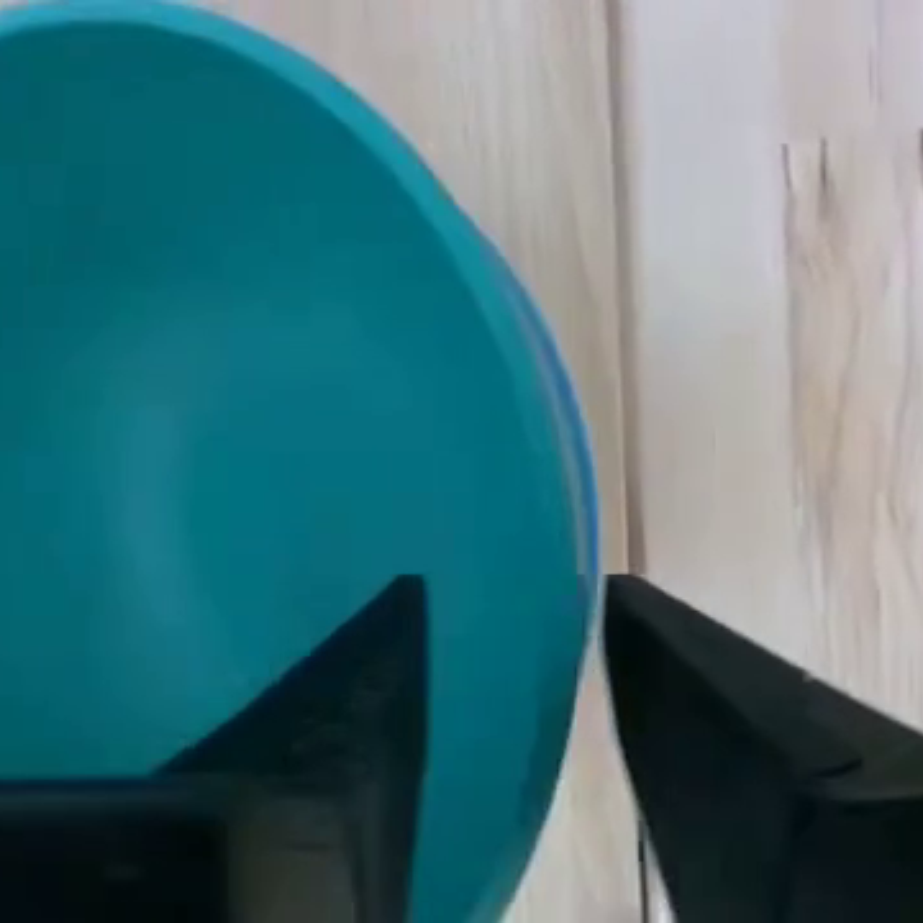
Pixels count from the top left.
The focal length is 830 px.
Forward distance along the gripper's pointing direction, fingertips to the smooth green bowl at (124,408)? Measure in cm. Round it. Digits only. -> 7
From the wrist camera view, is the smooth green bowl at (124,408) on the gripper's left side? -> Yes.
